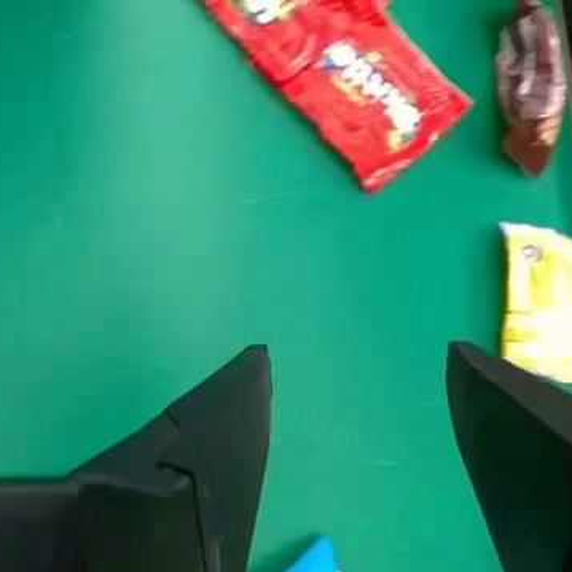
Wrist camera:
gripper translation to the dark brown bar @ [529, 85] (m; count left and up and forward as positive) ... -0.10, +0.06, +0.17
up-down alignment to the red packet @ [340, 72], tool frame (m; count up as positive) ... +0.06
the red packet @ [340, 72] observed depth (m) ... 0.23
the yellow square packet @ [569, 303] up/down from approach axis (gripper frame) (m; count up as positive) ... -0.04
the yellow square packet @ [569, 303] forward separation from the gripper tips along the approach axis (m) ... 0.13
